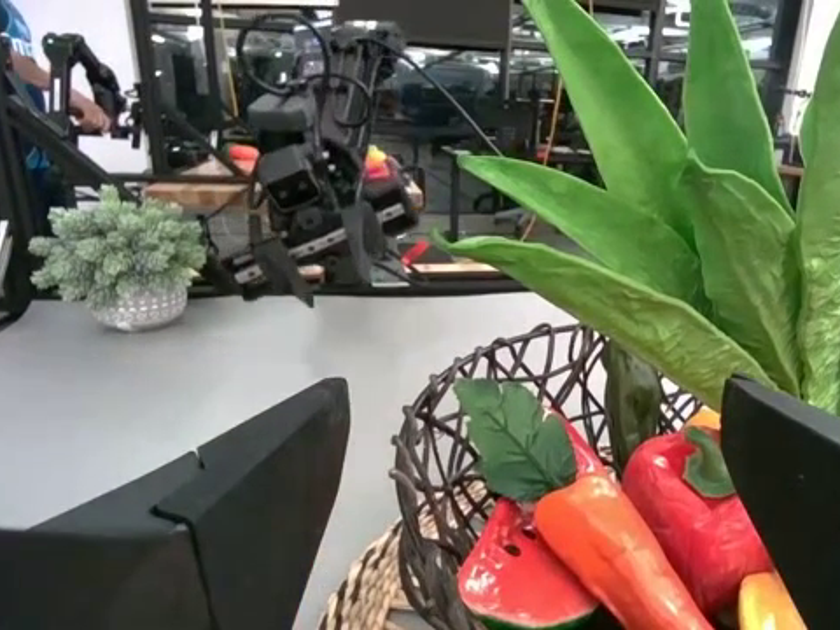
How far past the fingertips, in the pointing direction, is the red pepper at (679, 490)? 4.5 inches
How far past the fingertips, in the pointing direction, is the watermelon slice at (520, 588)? 3.1 inches
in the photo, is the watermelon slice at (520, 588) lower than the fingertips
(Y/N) Y
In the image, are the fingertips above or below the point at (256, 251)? below
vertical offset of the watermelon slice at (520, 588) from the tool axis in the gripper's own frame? 5.1 inches down
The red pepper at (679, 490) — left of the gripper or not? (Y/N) N
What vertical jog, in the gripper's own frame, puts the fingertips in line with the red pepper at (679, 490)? 4.3 inches down
